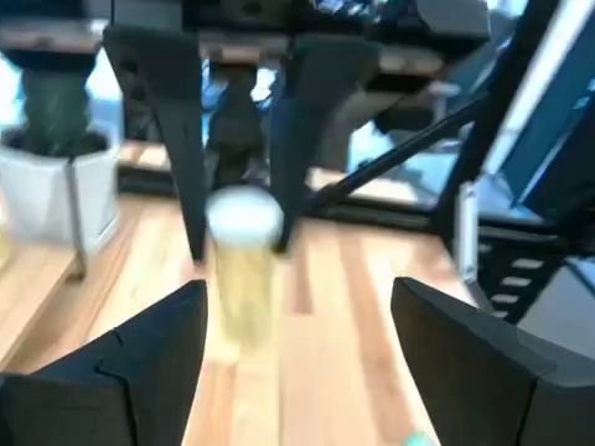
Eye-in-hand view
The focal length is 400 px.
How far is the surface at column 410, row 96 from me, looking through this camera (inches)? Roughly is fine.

Approx. 7 in

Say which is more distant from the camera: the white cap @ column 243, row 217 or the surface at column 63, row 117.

The surface at column 63, row 117

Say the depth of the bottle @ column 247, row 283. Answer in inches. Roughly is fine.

Approx. 5 in

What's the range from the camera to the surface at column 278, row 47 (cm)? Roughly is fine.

Approx. 15 cm

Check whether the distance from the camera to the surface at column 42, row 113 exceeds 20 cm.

Yes

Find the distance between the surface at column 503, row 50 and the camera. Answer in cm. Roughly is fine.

Approx. 55 cm

